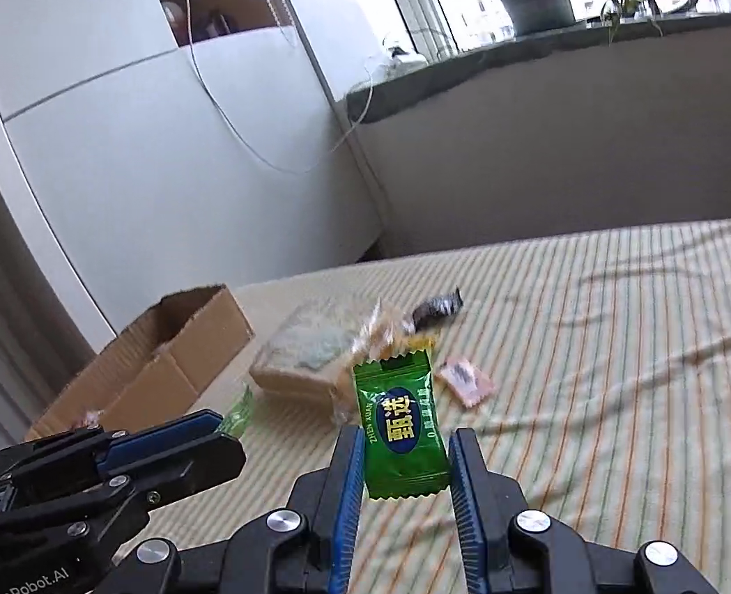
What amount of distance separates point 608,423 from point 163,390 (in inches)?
13.51

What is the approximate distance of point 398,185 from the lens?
881 millimetres

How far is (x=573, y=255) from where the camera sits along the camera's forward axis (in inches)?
12.83

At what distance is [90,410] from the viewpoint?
417 millimetres

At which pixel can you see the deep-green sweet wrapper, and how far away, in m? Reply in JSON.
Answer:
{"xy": [401, 430], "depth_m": 0.115}

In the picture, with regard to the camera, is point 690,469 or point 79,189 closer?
point 690,469

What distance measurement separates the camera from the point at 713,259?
0.788 ft

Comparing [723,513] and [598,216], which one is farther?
[598,216]

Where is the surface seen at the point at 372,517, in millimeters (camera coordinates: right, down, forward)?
(2, 110, 195)

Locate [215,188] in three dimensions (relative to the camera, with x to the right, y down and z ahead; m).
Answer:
(-0.230, -0.168, 0.616)

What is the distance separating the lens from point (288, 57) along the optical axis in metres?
0.746

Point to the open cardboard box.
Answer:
(157, 358)

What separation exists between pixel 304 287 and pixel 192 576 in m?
0.444

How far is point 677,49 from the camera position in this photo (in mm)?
458

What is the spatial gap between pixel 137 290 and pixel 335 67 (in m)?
0.640

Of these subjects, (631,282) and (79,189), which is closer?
(631,282)

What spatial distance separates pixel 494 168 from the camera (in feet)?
2.461

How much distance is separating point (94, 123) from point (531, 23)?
2.379ft

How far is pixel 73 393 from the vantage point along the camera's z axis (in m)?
0.404
